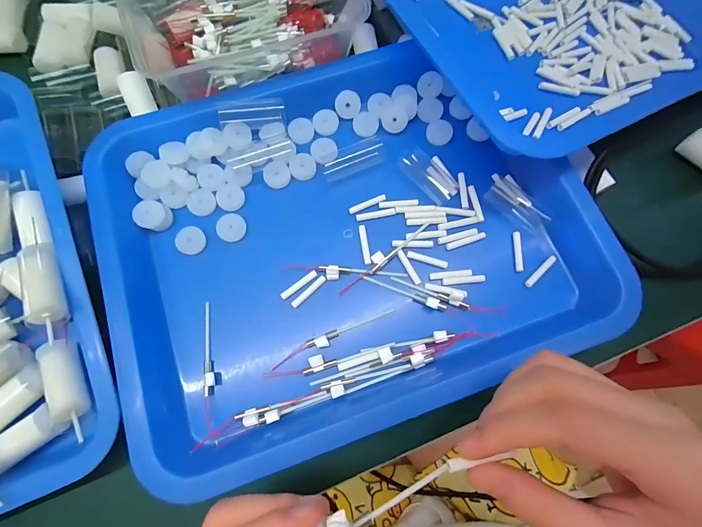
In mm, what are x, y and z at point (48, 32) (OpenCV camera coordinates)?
(-261, -199, 306)

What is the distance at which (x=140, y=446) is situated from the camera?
0.205 meters

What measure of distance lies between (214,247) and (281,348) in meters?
0.092

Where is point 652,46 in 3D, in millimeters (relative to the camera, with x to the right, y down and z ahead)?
(248, -178, 293)

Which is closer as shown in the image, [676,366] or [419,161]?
[419,161]

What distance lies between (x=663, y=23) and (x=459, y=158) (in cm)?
21.5

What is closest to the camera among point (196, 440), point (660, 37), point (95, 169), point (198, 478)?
point (198, 478)

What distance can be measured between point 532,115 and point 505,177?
4.6cm

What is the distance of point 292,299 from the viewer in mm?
255

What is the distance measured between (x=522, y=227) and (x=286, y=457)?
0.229 meters

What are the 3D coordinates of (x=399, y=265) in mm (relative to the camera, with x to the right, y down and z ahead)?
(35, 2, 262)

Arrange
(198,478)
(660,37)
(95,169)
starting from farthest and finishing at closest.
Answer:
1. (660,37)
2. (95,169)
3. (198,478)

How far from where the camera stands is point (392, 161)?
0.934 ft

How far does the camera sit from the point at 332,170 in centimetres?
28.4

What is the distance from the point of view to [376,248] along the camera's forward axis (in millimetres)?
264

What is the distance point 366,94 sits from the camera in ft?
0.982

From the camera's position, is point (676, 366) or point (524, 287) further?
point (676, 366)

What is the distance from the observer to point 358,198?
0.277m

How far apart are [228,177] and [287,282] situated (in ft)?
0.320

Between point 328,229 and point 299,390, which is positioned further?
point 328,229

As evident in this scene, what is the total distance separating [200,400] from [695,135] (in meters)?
0.419

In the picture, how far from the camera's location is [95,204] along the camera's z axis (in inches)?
9.76

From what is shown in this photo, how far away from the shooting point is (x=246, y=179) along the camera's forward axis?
280mm
